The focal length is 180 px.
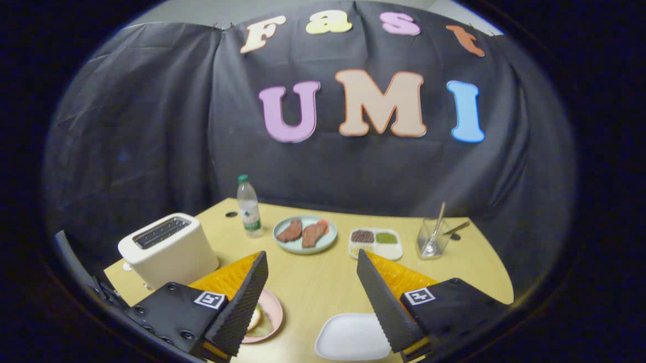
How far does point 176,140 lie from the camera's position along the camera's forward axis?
0.714 meters

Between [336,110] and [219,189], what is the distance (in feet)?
2.760

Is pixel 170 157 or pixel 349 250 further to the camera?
pixel 170 157

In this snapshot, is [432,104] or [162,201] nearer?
[432,104]

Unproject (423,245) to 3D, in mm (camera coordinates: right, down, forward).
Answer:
(292, 208, 437)

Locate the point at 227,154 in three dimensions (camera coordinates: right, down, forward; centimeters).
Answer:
(-52.5, -17.7, 90.1)

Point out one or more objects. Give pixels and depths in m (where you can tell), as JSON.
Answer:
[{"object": "white tray", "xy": [352, 337]}, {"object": "white toaster", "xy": [168, 249], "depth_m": 0.230}, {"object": "water bottle", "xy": [249, 206]}, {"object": "light blue plate", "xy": [304, 234], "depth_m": 0.566}, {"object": "wooden table", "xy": [316, 287], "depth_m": 0.362}, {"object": "clear glass", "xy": [433, 237]}]

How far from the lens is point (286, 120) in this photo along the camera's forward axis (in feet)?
2.495

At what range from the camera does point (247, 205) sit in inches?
20.40

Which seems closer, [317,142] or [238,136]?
[317,142]

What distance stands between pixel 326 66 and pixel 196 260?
35.11 inches

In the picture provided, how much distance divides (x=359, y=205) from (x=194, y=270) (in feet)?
2.267

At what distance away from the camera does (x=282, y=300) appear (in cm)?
31.2

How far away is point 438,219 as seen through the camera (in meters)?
0.473

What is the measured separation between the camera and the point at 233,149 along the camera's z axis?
88.0 cm

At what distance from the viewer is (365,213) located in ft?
2.626

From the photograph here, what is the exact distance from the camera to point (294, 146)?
79.1 cm

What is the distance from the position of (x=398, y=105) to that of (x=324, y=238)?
63.2cm
